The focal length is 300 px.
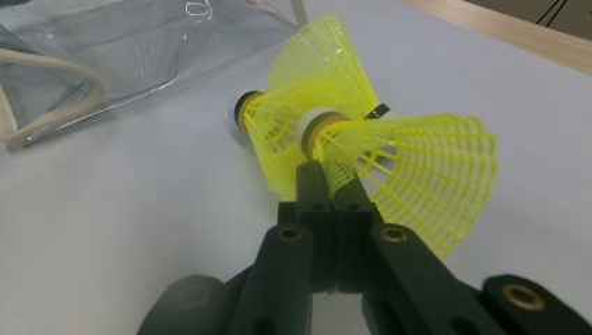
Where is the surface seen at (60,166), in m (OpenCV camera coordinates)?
(-0.146, 0.000, 0.187)

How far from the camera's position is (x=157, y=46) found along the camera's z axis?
274 mm

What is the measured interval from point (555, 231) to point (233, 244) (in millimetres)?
158

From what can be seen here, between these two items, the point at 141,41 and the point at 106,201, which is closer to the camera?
the point at 106,201

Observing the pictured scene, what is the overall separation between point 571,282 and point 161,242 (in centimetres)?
19.0

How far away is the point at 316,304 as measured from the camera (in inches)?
5.15

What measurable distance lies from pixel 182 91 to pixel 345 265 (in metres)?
0.201

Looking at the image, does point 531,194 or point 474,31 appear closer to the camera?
point 531,194

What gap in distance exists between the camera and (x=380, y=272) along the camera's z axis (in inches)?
2.54

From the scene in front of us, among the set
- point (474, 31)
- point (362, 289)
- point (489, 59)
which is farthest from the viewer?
point (474, 31)

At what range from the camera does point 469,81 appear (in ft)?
0.734

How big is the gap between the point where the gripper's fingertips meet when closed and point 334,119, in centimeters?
3.4

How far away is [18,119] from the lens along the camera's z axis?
0.208 m

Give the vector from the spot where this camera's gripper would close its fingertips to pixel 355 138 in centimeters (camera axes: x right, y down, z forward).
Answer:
(1.3, -1.7, 0.0)

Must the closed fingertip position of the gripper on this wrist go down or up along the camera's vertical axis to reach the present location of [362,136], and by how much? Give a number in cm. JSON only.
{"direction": "up", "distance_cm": 1.8}

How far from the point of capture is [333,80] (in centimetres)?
16.2

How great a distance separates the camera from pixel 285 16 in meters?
0.293

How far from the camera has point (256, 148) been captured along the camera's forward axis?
0.167 meters

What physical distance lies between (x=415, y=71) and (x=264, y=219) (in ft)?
0.549

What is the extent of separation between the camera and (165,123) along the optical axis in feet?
0.686

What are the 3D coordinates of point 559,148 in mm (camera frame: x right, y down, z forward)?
(158, -11, 180)

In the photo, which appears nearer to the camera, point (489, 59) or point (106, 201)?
point (106, 201)

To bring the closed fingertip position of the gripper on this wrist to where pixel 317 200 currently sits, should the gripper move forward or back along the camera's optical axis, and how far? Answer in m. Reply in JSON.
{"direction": "back", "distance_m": 0.030}

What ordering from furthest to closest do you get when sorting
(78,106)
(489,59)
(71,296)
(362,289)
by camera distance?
1. (489,59)
2. (78,106)
3. (71,296)
4. (362,289)

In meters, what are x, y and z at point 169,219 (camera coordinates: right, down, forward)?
(-0.067, 0.028, 0.160)

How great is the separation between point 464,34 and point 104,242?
0.313 meters

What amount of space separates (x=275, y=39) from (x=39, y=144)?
0.197 m
